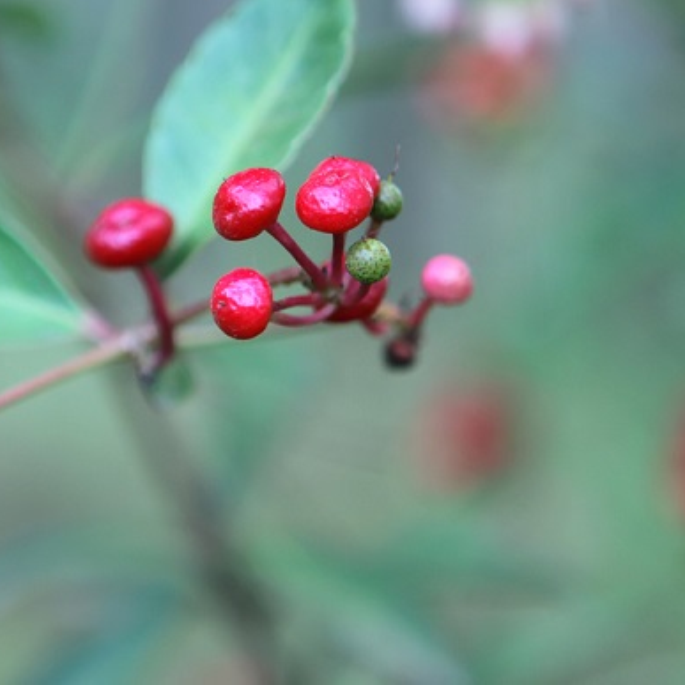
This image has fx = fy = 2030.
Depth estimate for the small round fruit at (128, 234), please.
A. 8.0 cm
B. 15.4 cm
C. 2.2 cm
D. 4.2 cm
B.
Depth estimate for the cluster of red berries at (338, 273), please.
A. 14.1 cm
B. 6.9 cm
A.
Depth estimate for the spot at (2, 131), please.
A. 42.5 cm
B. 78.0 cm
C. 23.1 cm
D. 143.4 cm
C.
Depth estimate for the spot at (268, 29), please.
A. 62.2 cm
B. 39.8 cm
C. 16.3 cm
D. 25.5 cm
C.
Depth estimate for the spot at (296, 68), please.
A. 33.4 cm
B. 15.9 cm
B.
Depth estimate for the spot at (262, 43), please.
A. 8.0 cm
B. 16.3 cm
B.
